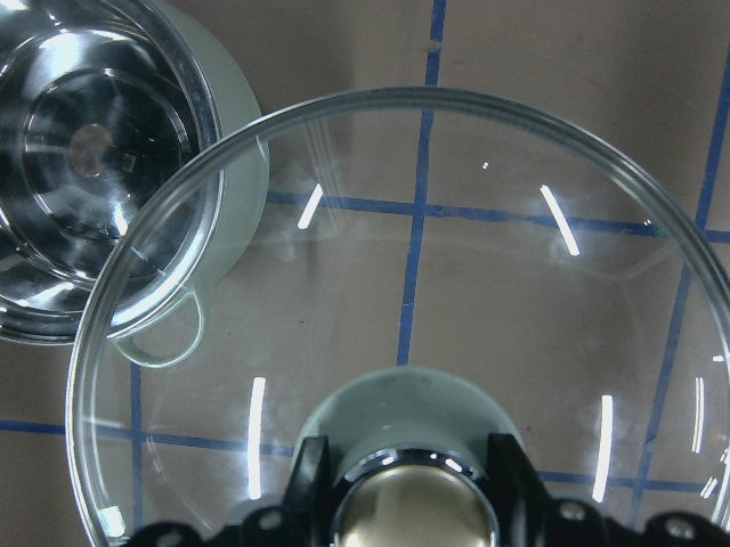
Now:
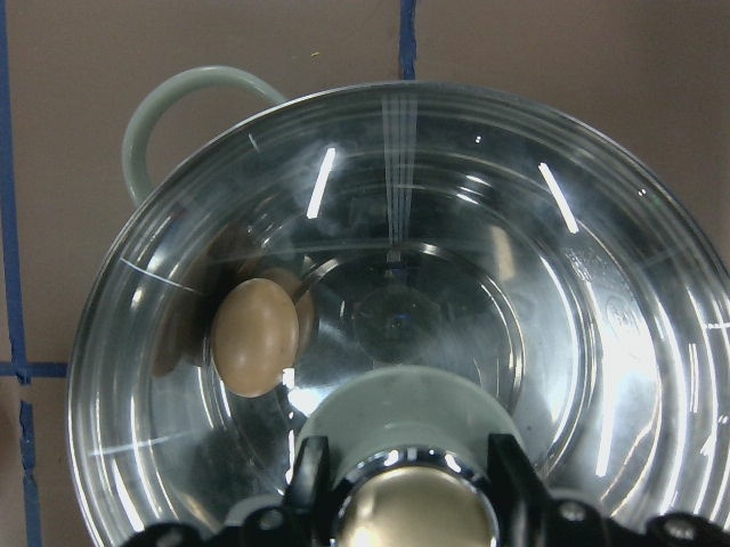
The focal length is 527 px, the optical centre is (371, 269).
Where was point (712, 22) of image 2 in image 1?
out of view
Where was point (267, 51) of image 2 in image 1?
out of view
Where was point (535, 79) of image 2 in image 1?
out of view
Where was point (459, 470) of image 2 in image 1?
moved
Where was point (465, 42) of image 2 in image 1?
out of view
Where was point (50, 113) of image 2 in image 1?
out of view
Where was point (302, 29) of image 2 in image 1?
out of view
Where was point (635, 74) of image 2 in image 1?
out of view
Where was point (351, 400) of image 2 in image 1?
moved
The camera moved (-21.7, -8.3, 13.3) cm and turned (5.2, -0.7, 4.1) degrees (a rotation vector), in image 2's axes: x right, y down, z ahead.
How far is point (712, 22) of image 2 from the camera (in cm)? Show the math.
Same point in image 1: out of view, so can't triangulate
Depth ≈ 29.5 cm
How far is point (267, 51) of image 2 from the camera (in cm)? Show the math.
Same point in image 1: out of view, so can't triangulate
Depth ≈ 30.6 cm
